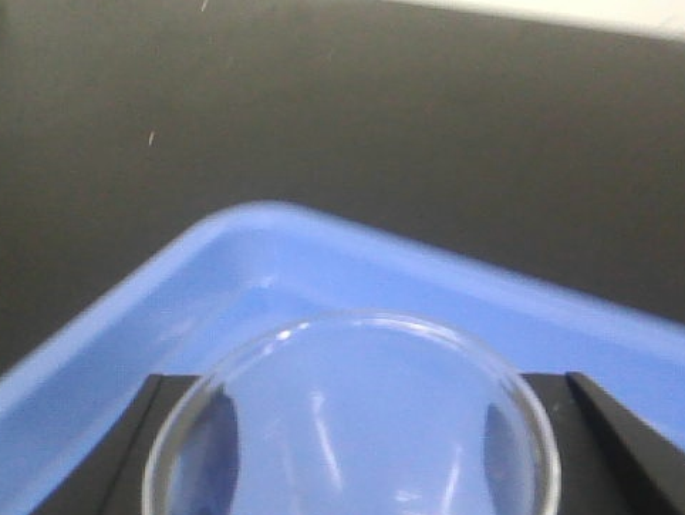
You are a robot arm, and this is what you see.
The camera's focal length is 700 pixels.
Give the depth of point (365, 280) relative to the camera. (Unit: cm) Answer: 29.9 centimeters
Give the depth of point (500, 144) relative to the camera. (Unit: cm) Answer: 42.1 centimeters
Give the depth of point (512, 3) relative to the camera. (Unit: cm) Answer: 58.5 centimeters
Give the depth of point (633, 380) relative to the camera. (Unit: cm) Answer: 25.0 centimeters
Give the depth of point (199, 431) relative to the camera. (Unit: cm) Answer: 9.9 centimeters
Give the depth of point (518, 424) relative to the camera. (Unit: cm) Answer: 9.9 centimeters
